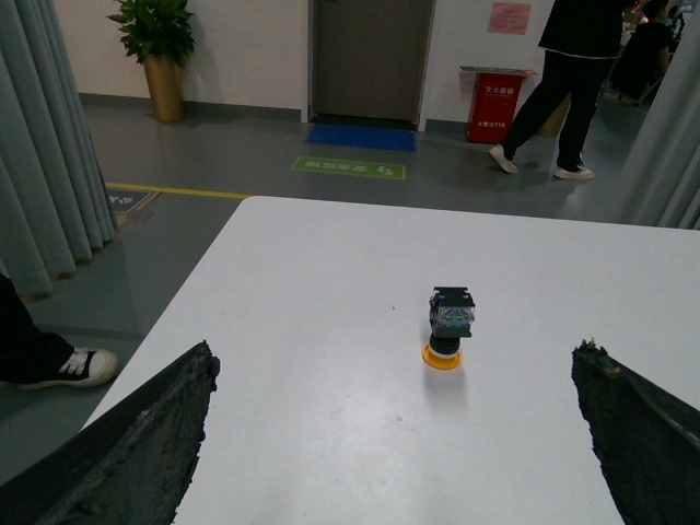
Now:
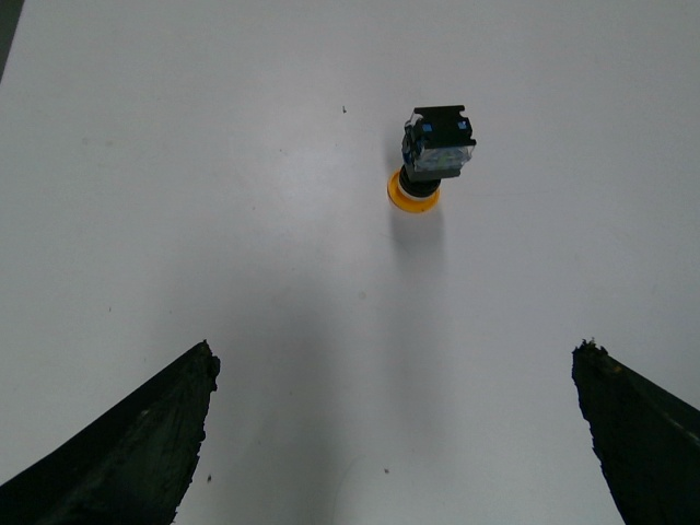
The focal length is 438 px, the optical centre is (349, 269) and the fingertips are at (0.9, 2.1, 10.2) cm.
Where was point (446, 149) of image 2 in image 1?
[455, 308]
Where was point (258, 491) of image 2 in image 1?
out of view
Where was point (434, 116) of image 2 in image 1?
[447, 291]
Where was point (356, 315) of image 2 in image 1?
[393, 429]
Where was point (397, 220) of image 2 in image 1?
[429, 373]
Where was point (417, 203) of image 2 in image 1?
[444, 361]
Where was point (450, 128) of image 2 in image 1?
[457, 297]
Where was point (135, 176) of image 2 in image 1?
[250, 332]
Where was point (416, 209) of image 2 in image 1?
[444, 366]
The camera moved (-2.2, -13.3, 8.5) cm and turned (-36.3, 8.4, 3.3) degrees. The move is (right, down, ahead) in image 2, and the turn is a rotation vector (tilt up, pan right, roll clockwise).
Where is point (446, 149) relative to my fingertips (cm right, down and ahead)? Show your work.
In image 1: (455, 308)
Lens distortion: small
Corrected for the turn = (455, 308) rotated by (36.3, -8.4, -3.3) degrees = (392, 1)
Disparity in y = 1 - 149 = -148 px
Pixels from centre = 1 - 269 = -268 px
Depth = (focal length × move down - pixels from centre × move ahead) / disparity = (438 × (-13.3) - (-268) × 8.5) / (-148) = (-5825.4 - (-2278)) / (-148) = -3547.4 / (-148) = 24.0 cm
Right of the camera = (x - centre x) × depth / focal length = (446 - 349) × 24.0 / 438 = 5.3 cm
Down from the camera = (y - centre y) × depth / focal length = (149 - 269) × 24.0 / 438 = -6.6 cm
Offset = (right, down, depth) - fingertips = (5.3, -6.6, 24.0) - (0.9, 2.1, 10.2) = (4.4, -8.7, 13.8) cm
Between the fingers? no
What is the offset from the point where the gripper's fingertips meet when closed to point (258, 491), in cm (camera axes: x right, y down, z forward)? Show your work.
In image 1: out of view, so can't triangulate
Estimated depth ≈ 23.2 cm
Right of the camera ≈ -4.9 cm
Down from the camera ≈ 11.9 cm
Offset = (right, down, depth) - fingertips = (-4.9, 11.9, 23.2) - (0.9, 2.1, 10.2) = (-5.8, 9.8, 13.0) cm
Between the fingers? no
